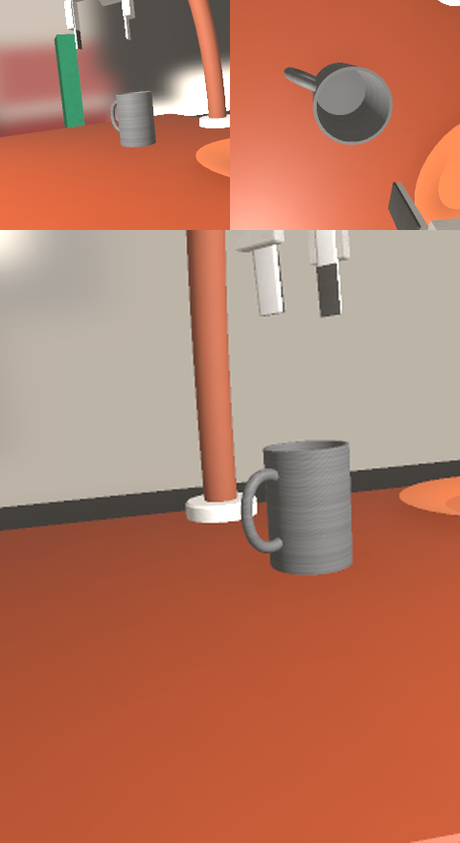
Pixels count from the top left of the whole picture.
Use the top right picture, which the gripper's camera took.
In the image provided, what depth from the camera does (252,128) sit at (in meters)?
0.309

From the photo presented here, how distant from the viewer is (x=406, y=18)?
300 mm

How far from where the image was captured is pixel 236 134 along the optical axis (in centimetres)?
30.7

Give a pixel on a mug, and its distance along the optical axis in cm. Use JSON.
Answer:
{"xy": [347, 101], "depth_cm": 31.5}

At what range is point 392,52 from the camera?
310 mm

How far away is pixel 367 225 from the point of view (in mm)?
381

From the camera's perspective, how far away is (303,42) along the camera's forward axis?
29.1 cm

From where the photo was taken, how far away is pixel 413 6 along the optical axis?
11.68 inches

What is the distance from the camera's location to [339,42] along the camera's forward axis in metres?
0.297

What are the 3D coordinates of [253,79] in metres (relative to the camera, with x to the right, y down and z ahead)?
(-0.119, -0.051, 0.292)
